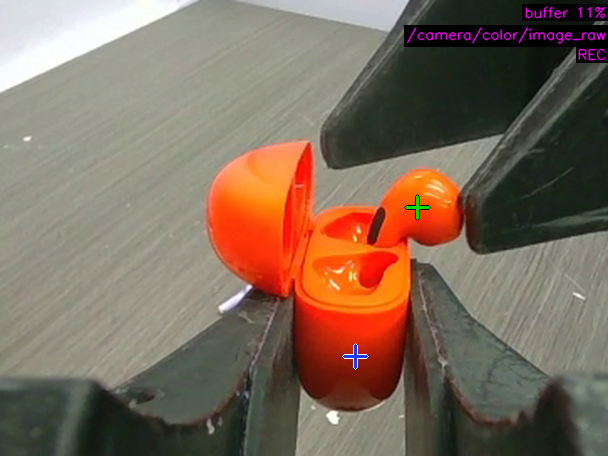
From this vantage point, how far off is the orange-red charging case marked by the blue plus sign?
109 millimeters.
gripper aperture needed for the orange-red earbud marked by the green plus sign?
16 millimeters.
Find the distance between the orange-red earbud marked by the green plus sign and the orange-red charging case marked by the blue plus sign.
32 millimeters.
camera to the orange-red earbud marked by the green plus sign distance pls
126 millimeters.
